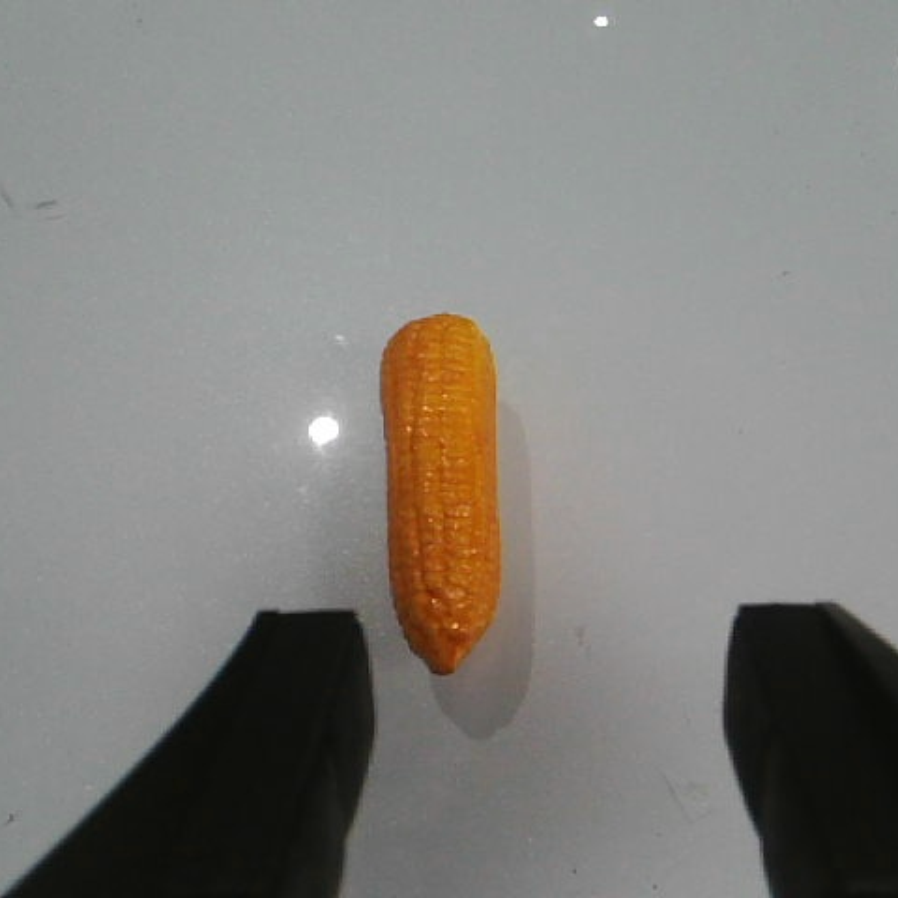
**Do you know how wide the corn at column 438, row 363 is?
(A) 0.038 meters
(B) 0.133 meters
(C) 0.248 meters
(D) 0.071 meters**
A

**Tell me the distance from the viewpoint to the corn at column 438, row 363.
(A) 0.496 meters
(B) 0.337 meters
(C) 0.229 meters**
B

